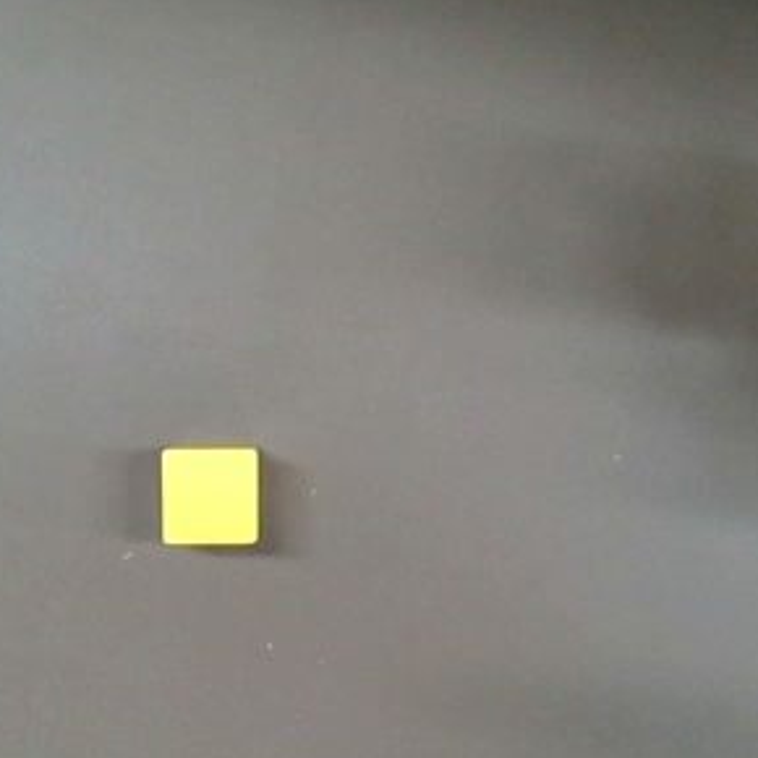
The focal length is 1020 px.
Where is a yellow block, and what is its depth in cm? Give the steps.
Position in the image: (207, 482)
Edge pixels: (210, 448), (210, 544)
Span in the image = 544 − 448 = 96 px
Actual span ≈ 5.0 cm
Depth = focal length × actual span / span in the image = 1020 × 5.0 / 96 = 53.1 cm
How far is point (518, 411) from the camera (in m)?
0.567
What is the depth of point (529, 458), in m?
0.569
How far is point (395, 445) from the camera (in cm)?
56.8
